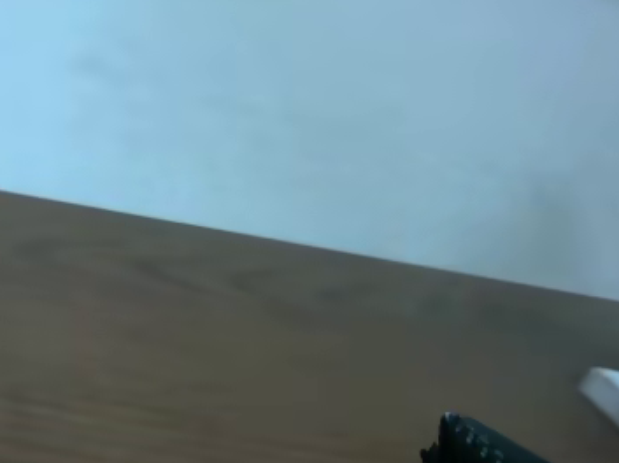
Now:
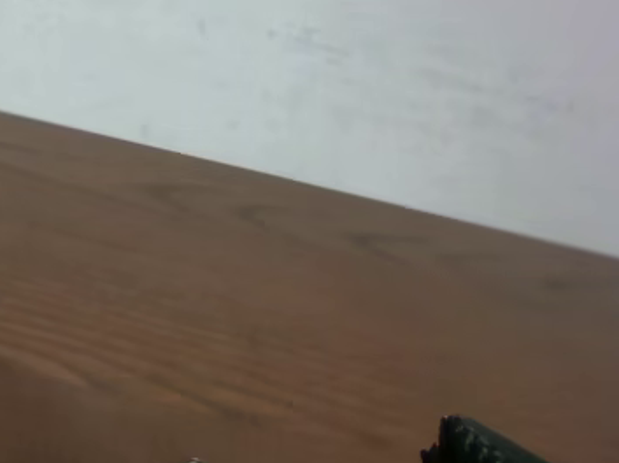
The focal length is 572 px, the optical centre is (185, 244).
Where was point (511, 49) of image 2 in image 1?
[277, 77]
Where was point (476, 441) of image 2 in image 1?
on the gripper
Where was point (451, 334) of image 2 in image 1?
[226, 360]
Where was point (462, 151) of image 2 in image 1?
[243, 171]
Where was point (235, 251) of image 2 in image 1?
[8, 295]
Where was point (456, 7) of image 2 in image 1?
[224, 36]
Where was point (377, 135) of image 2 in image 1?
[163, 159]
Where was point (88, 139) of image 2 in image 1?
out of view
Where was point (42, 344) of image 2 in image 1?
out of view
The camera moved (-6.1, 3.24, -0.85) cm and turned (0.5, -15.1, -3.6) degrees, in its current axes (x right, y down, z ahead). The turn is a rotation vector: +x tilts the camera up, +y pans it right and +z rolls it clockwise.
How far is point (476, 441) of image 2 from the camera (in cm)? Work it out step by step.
In image 1: it moves with the camera, so can't triangulate
Depth by eye ≈ 8.3 cm
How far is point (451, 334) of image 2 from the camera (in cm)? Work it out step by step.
In image 1: (226, 360)
Lens distortion: small
Without the rotation = (226, 360) rotated by (-0.5, 15.1, 3.6) degrees = (376, 379)
Disparity in x = 376 − 451 = -75 px
Pixels from centre = 376 − 185 = 191 px
Depth = (focal length × move right − pixels from centre × move ahead) ÷ disparity = (572 × (-6.1) − 191 × (-0.85)) ÷ (-75) = (-3489.2 − (-162.35)) ÷ (-75) = -3326.85 ÷ (-75) = 44.4 cm
